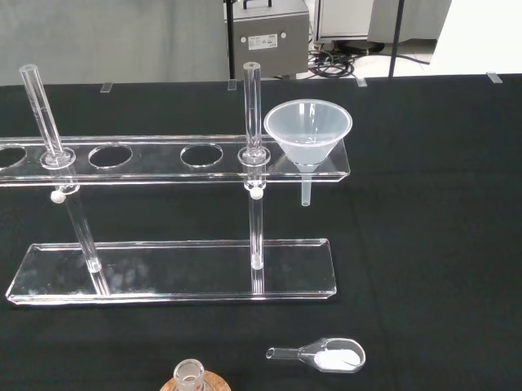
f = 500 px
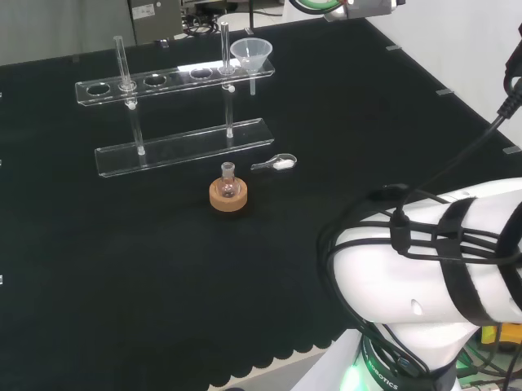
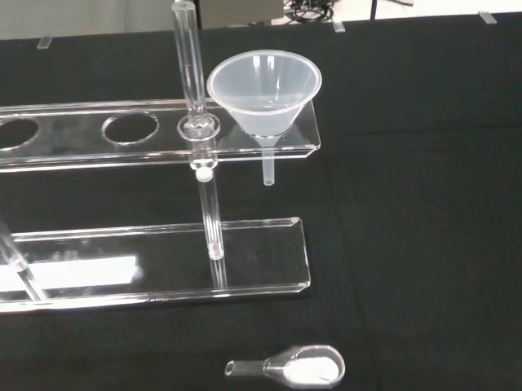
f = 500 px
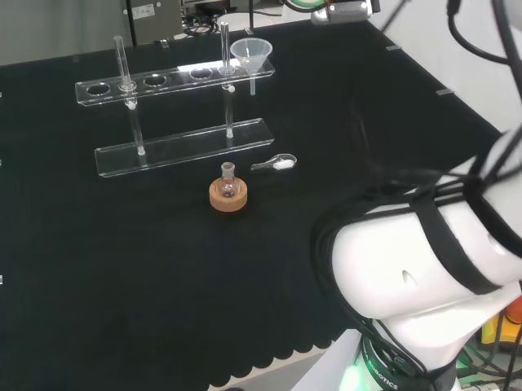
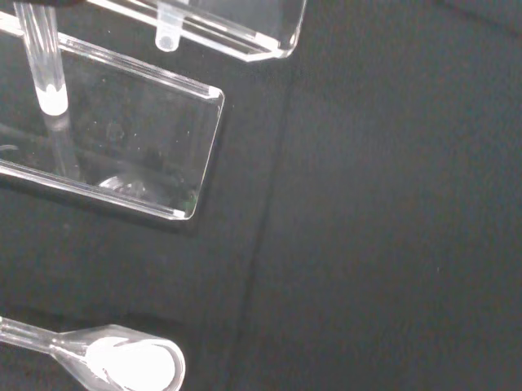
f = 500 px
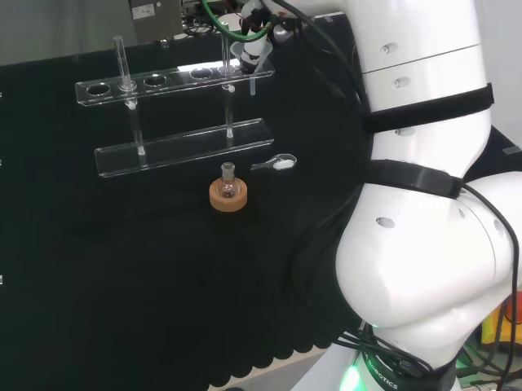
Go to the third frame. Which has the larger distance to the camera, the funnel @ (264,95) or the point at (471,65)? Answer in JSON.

{"value": "point at (471,65)"}

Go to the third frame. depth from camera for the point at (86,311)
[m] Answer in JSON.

{"value_m": 0.507}

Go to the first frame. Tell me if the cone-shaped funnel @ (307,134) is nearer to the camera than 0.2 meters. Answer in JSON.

{"value": false}

